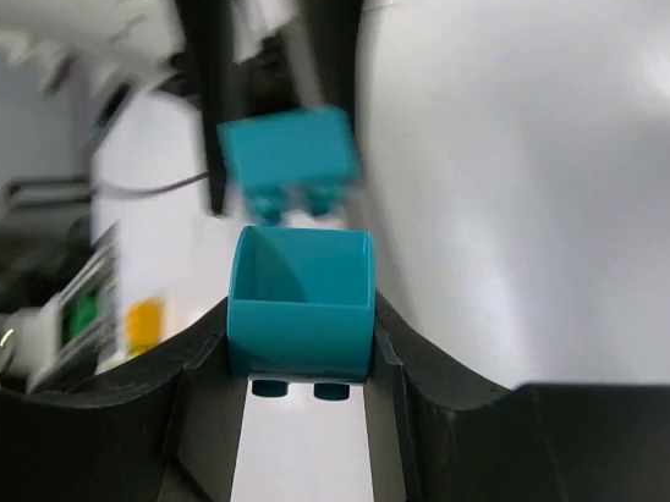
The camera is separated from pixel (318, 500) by 0.411 metres.
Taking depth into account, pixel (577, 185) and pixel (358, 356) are 0.249 metres apart.
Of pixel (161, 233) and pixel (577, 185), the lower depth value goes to pixel (577, 185).
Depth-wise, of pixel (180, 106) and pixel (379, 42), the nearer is pixel (379, 42).
